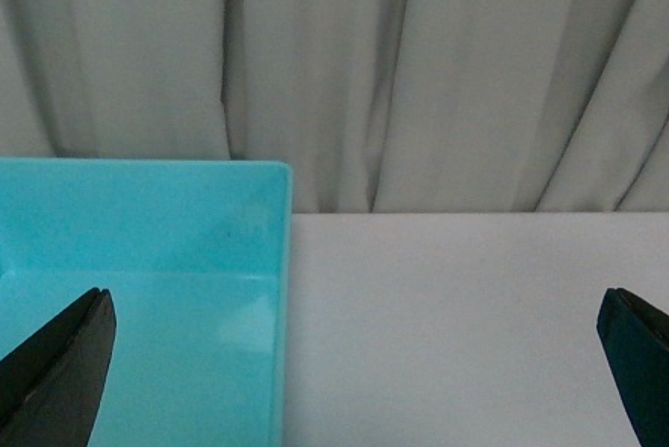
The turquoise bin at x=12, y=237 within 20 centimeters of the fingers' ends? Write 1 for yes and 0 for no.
0

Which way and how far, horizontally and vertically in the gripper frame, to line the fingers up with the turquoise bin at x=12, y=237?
22.7 centimeters left, 21.2 centimeters down

